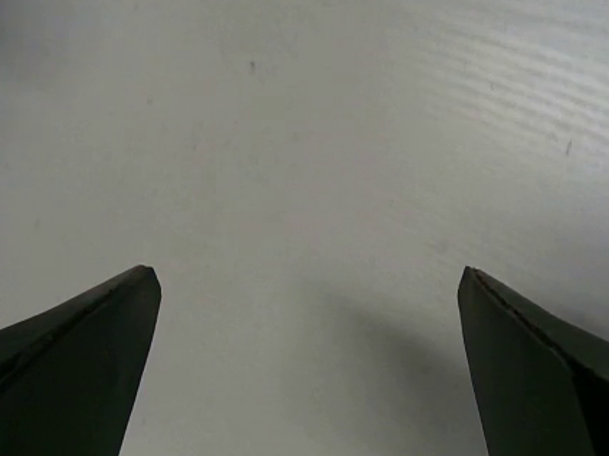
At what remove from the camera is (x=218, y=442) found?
297 millimetres

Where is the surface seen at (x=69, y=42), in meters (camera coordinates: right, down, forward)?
(-0.142, -0.112, 0.344)

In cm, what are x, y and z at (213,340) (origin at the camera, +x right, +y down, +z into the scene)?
(-4.7, 5.8, 29.5)

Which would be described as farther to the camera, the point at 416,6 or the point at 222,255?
the point at 222,255

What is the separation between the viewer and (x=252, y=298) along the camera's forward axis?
11.07 inches

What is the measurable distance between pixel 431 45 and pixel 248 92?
0.094m

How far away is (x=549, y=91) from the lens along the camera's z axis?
8.11 inches

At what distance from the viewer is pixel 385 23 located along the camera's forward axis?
9.40 inches

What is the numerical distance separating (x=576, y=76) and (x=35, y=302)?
33.9 centimetres

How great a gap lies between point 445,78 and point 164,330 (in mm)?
197

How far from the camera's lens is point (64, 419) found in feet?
0.331

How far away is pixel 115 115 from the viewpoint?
0.326 m

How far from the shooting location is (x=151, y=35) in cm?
30.9

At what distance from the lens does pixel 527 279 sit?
0.213 meters

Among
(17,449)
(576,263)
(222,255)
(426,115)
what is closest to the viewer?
(17,449)

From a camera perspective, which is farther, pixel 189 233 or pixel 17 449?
pixel 189 233

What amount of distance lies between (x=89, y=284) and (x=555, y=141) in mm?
269

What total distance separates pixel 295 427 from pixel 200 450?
0.210 ft

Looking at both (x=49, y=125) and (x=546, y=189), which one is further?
(x=49, y=125)

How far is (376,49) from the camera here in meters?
0.242

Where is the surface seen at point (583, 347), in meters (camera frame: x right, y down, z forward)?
(0.046, 0.020, 0.091)

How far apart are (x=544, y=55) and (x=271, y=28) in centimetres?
12.7

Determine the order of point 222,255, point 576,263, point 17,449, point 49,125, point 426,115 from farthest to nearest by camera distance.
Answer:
point 49,125, point 222,255, point 426,115, point 576,263, point 17,449
